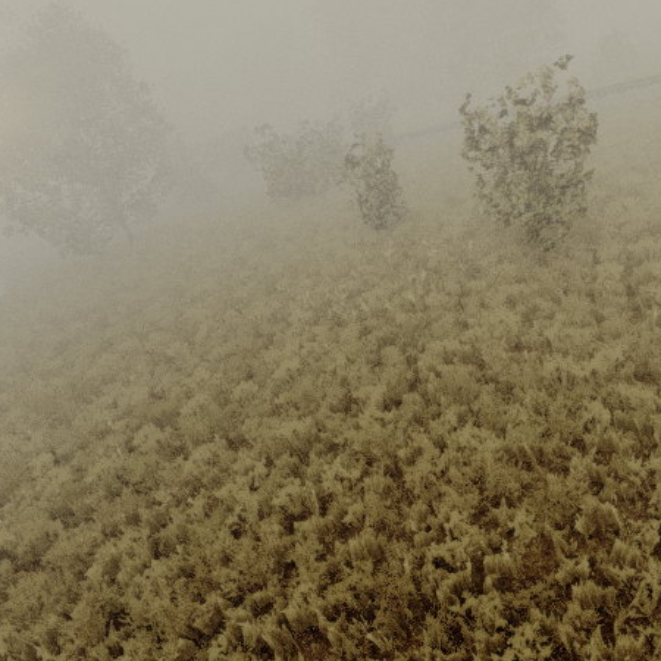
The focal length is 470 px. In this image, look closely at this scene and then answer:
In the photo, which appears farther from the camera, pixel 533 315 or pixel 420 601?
pixel 533 315

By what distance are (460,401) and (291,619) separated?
12.3 ft

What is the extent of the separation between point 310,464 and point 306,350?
125 inches

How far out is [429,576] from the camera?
493cm

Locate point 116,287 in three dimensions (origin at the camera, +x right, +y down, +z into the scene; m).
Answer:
(-10.15, -2.15, 23.12)

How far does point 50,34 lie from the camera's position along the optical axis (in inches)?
1033

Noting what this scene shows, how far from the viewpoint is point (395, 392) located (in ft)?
27.0

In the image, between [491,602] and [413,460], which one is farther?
[413,460]

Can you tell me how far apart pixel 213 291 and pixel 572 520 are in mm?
13937

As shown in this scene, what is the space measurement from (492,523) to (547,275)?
5370 millimetres

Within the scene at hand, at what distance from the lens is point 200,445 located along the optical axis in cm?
920

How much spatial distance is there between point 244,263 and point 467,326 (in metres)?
11.9

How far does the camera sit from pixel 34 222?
97.2 feet

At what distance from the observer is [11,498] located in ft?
31.3

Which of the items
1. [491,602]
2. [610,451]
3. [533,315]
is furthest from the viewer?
[533,315]

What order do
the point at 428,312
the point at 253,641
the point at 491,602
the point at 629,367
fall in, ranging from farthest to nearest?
1. the point at 428,312
2. the point at 629,367
3. the point at 253,641
4. the point at 491,602

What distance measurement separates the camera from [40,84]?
26.7 metres

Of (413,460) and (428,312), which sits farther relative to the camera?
(428,312)

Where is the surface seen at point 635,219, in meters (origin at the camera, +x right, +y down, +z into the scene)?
(7.04, -2.57, 10.30)

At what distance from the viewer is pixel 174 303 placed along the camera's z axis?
1724 cm

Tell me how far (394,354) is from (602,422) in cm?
390

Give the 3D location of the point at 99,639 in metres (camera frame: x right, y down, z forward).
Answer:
(-2.82, 3.78, 6.15)

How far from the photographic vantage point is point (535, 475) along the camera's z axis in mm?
5962
